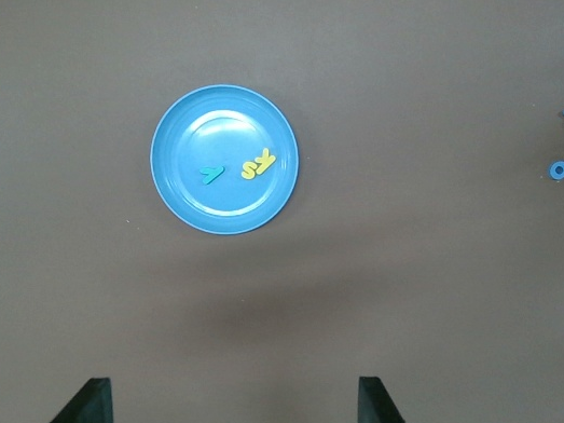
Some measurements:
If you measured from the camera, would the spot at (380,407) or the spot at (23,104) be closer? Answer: the spot at (380,407)
